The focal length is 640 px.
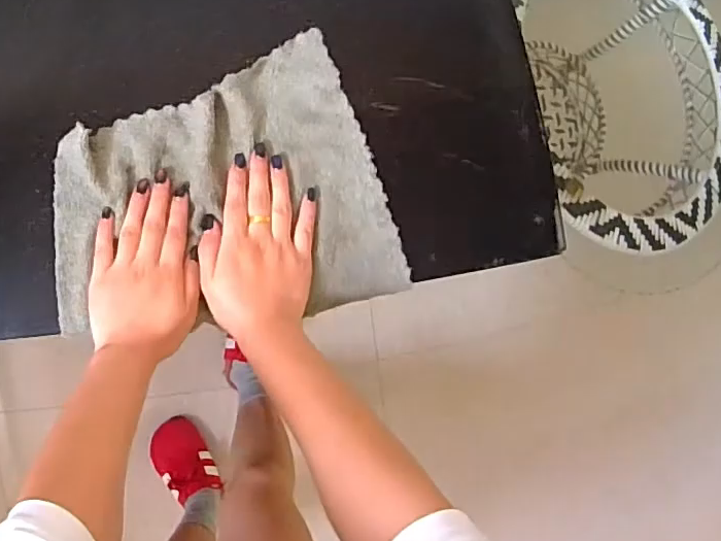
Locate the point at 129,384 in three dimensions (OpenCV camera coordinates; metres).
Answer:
(-0.157, 0.082, 0.417)

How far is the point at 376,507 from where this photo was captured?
0.353 meters

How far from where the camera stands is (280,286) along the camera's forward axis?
1.630ft

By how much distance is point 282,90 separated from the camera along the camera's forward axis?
528mm

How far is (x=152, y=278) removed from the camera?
47.1cm

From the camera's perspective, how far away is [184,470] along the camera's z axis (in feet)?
3.793

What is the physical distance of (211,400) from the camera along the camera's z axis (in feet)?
4.300

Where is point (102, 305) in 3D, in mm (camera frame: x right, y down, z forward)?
(-198, 29, 465)

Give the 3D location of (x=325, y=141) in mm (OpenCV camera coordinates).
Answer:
(-29, -110, 540)

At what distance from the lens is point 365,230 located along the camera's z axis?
0.544 metres

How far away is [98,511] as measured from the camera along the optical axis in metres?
0.314

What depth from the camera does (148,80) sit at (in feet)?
1.642
